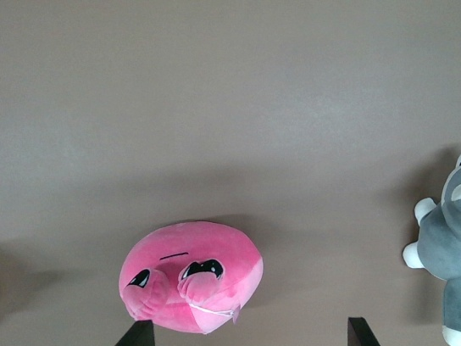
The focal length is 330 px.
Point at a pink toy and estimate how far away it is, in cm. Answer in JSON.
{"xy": [189, 276], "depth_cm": 33.4}
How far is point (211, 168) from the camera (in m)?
0.492
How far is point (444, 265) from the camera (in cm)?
44.2
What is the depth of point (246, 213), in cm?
50.6
